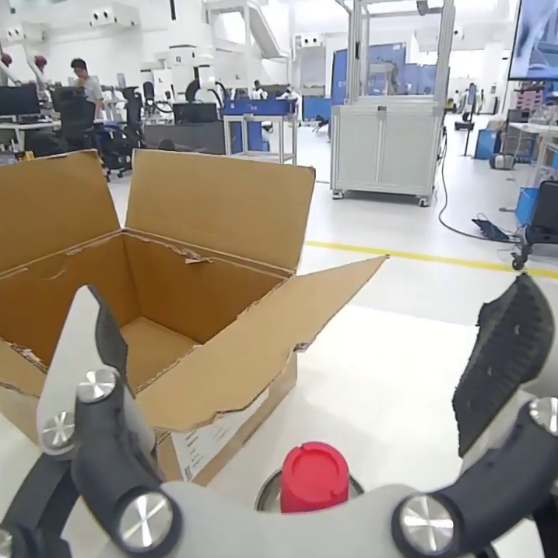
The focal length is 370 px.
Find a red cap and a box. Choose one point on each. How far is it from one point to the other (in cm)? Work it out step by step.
Red cap: at (314, 472), depth ≈ 17.8 cm
Box: at (207, 298), depth ≈ 50.2 cm
Offset across the image ≈ 14.2 cm
Depth offset = 50.2 − 17.8 = 32.4 cm
Total distance = √(offset across the image² + depth offset²) = √(14.2² + 32.4²) = 35.4 cm
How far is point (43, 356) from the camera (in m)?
0.497
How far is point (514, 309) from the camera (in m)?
0.090
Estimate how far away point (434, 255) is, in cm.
245.1
